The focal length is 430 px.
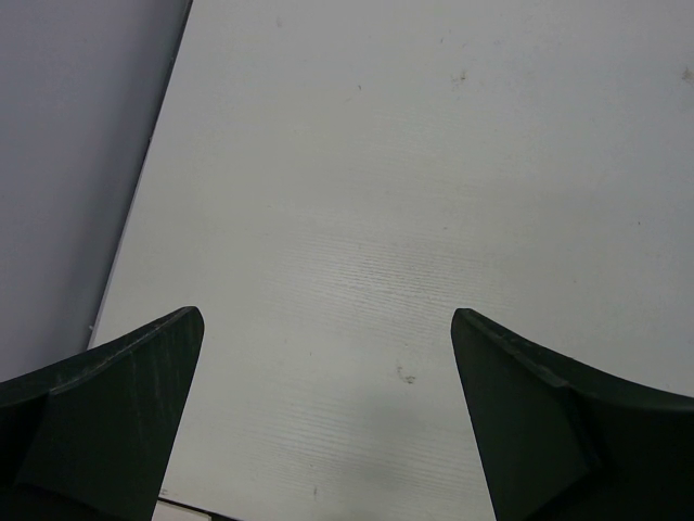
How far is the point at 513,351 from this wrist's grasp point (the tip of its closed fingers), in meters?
0.067

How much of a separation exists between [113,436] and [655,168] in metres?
0.416

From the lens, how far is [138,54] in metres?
0.427

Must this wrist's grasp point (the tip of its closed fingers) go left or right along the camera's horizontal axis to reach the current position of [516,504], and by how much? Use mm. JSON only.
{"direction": "right", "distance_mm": 46}

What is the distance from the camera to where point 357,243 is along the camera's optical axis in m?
0.368

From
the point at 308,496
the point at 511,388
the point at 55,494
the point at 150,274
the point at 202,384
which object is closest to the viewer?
the point at 55,494

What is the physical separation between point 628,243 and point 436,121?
0.189m

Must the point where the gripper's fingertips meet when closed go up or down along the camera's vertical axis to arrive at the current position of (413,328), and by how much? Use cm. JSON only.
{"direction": "down", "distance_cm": 3.3}

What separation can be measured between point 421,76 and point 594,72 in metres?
0.150

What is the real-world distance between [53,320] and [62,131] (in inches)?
6.62

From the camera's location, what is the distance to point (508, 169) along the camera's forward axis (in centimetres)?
36.2

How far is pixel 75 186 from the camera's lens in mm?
381

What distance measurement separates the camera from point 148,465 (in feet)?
0.357

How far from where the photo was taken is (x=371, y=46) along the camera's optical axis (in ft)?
1.316

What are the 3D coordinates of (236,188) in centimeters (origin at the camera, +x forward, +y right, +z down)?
(39.4, -9.8, -7.4)

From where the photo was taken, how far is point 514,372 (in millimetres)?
97

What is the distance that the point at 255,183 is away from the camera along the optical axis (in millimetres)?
392

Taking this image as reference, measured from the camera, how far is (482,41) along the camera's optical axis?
386mm

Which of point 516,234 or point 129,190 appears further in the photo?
point 129,190

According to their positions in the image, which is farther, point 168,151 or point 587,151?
point 168,151

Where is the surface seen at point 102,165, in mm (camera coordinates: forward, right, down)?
(408, -233, -99)

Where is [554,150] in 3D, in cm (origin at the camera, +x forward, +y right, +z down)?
(36.0, 18.1, -10.0)

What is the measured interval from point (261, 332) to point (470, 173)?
0.744 feet

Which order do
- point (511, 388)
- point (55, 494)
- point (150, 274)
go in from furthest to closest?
1. point (150, 274)
2. point (511, 388)
3. point (55, 494)

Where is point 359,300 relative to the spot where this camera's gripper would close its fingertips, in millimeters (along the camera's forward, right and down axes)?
(210, 20, 10)

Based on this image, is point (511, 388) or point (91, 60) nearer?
point (511, 388)

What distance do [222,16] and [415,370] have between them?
1.299 ft
